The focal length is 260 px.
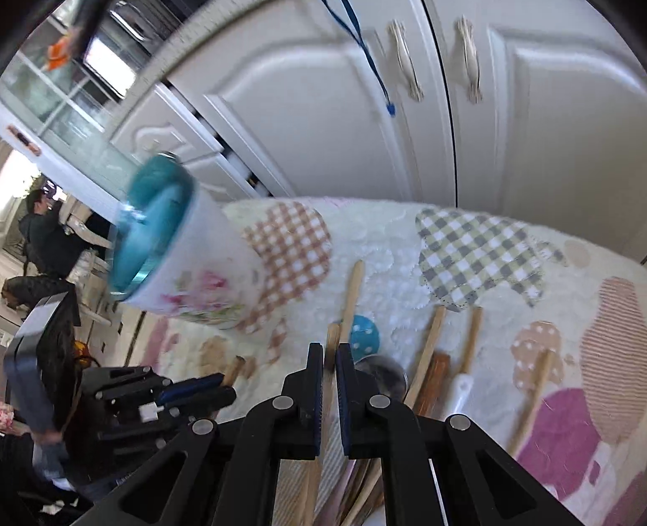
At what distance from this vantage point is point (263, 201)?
30.7 cm

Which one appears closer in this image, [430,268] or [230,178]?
[430,268]

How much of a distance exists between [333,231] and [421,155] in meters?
0.227

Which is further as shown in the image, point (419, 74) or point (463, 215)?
point (419, 74)

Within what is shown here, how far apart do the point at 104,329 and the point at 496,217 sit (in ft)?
7.951

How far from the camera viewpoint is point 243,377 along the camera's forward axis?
0.205 metres

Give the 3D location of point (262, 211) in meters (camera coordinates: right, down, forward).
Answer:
(-0.071, -0.061, 0.296)

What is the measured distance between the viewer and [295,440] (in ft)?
0.209

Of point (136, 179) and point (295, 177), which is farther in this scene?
point (295, 177)

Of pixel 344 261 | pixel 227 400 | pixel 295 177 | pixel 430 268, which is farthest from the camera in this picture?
pixel 295 177

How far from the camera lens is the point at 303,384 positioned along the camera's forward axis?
8.8 cm

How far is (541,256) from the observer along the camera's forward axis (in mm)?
145

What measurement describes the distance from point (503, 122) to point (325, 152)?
29.7 centimetres

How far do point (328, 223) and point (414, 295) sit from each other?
0.108 metres

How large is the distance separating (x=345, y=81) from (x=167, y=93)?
345mm

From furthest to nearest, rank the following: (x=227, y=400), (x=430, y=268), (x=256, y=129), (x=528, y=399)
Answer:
1. (x=256, y=129)
2. (x=430, y=268)
3. (x=227, y=400)
4. (x=528, y=399)

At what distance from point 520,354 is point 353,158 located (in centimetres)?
38.4

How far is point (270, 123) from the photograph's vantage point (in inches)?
15.79

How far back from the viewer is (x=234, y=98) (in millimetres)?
362

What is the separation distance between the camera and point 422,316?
6.72 inches

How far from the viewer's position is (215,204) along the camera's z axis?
0.192 m

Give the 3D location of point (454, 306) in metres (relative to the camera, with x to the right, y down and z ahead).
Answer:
(0.092, 0.029, 0.163)

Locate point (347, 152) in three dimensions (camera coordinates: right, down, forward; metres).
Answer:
(0.040, -0.188, 0.407)
